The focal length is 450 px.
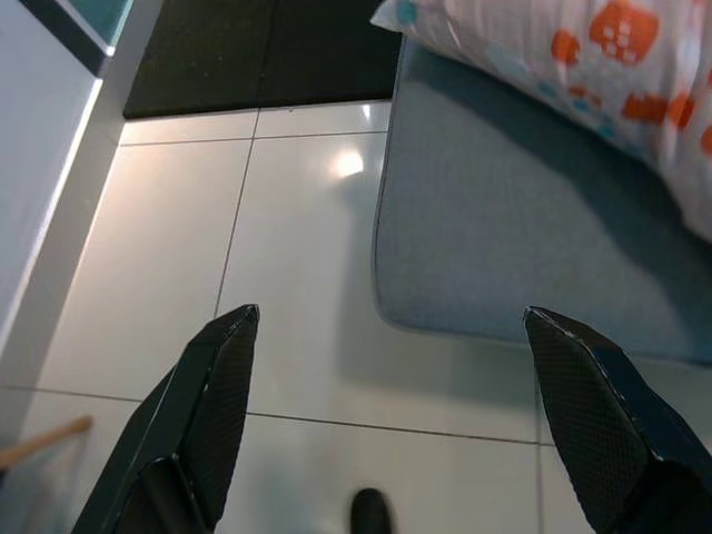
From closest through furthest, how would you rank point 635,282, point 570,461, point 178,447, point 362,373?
point 178,447
point 570,461
point 635,282
point 362,373

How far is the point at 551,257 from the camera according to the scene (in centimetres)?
38.9

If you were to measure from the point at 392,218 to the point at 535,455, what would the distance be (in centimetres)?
47.4

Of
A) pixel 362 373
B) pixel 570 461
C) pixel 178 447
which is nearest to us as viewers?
pixel 178 447

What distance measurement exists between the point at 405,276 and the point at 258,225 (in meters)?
0.618

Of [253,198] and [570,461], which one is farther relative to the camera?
[253,198]

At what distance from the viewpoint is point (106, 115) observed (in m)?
1.113

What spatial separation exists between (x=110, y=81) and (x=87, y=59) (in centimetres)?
7.6

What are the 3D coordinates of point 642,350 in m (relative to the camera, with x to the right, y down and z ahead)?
(0.229, 0.071, 0.359)

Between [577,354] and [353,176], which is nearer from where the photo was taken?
[577,354]

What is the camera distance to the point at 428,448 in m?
0.729

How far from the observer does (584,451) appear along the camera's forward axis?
0.086m

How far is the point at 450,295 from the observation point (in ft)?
1.329

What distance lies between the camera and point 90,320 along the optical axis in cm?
97.0

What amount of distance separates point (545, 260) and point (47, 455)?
0.960 meters

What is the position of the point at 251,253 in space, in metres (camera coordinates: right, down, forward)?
(-0.216, -0.018, 0.946)

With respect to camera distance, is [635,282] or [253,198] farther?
[253,198]

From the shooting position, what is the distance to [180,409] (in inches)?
2.93

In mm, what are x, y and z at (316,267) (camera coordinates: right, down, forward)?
(-77, 11, 896)

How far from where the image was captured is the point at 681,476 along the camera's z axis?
0.214ft

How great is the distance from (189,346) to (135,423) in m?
0.019

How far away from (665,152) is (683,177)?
0.075ft

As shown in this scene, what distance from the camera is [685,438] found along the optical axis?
6.8 cm
